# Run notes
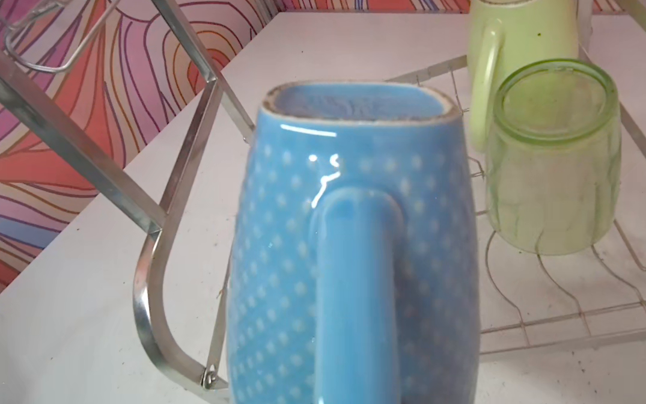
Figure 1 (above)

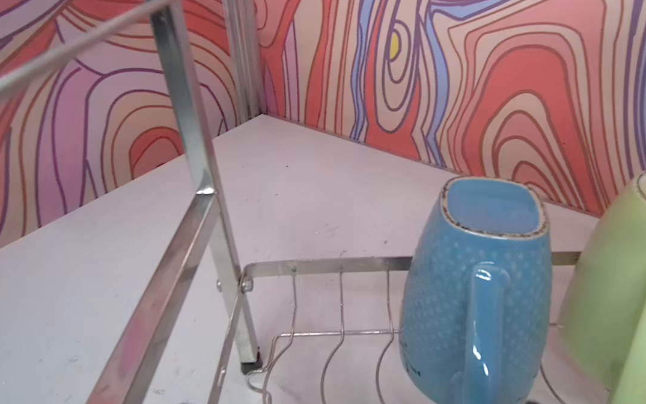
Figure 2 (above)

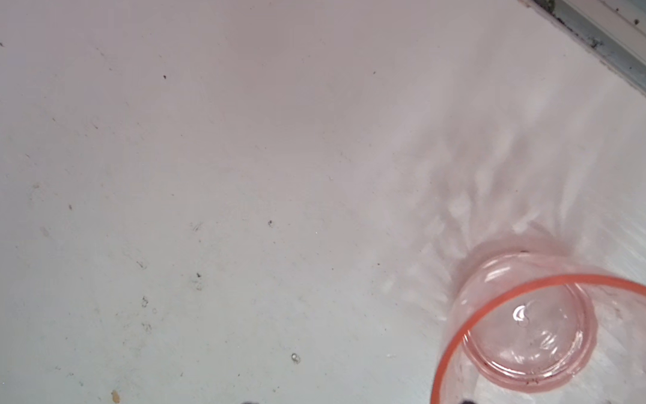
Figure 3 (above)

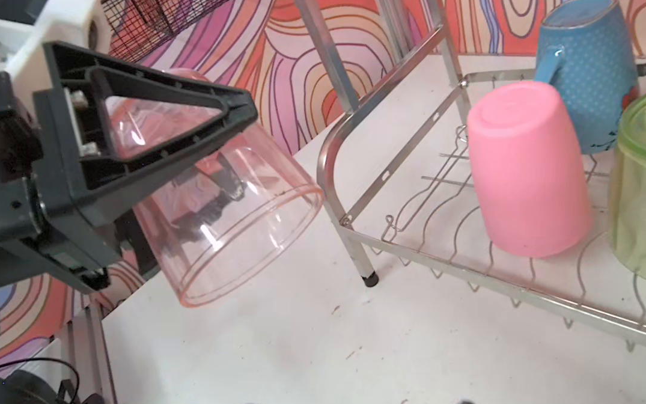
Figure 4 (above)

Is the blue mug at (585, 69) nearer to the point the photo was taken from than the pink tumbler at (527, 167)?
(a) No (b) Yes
(a)
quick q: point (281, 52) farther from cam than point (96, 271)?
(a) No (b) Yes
(b)
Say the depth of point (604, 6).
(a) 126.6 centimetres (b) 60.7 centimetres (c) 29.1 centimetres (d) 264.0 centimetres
(c)
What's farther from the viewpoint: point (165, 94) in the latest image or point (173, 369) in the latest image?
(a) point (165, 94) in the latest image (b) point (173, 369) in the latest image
(b)
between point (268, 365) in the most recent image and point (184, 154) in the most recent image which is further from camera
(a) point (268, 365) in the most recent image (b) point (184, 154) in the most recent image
(a)
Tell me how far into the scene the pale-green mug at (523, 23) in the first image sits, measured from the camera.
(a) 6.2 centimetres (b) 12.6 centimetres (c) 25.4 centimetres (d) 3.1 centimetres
(c)
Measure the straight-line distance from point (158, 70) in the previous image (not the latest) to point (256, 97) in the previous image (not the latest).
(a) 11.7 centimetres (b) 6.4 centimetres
(b)
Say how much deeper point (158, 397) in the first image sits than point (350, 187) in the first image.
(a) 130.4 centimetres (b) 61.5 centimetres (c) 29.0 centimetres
(c)
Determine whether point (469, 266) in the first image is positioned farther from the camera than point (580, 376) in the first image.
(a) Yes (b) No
(b)
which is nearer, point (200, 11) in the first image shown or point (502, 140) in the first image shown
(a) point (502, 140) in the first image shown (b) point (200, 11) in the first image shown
(a)
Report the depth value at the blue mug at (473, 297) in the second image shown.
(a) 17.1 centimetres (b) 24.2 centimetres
(a)
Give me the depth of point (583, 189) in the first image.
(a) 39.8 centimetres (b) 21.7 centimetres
(b)
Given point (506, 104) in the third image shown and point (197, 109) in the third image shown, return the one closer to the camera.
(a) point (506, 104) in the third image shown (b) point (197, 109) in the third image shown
(a)
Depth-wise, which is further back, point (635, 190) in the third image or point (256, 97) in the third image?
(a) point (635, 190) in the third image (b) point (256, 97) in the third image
(b)
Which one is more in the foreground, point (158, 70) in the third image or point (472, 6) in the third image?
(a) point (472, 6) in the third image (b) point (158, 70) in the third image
(a)
